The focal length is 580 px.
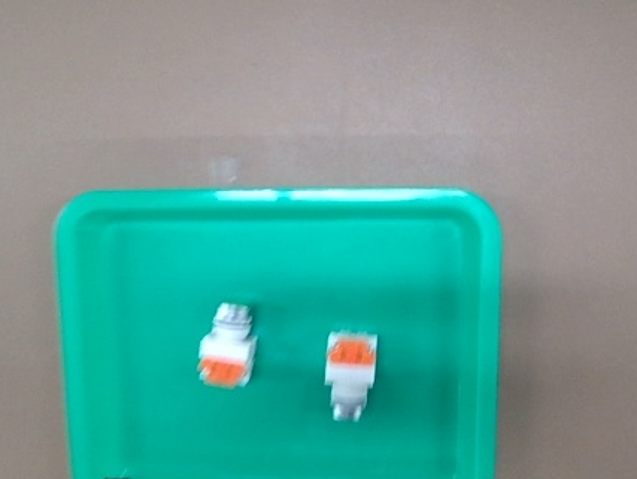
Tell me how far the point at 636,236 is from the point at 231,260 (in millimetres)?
310

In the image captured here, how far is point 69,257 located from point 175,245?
0.255 ft

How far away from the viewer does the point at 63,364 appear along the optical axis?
0.448m

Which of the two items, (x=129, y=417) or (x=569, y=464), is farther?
(x=129, y=417)

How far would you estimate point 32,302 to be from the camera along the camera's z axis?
18.77 inches

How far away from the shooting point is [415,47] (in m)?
0.433

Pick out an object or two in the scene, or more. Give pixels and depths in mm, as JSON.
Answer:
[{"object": "green tray", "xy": [99, 357], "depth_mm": 462}]

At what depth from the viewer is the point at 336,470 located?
461mm

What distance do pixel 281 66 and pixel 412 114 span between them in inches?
4.13

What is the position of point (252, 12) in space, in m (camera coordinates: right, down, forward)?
(-0.048, -0.168, 0.443)

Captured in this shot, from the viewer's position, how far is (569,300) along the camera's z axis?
43.4 centimetres

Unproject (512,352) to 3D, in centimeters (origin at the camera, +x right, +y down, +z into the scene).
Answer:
(15.2, 8.9, 44.1)

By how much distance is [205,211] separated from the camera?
1.455 ft

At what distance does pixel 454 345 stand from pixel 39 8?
41.1cm

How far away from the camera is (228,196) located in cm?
43.1

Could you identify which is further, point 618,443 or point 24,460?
point 24,460

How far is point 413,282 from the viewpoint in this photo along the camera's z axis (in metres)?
0.445
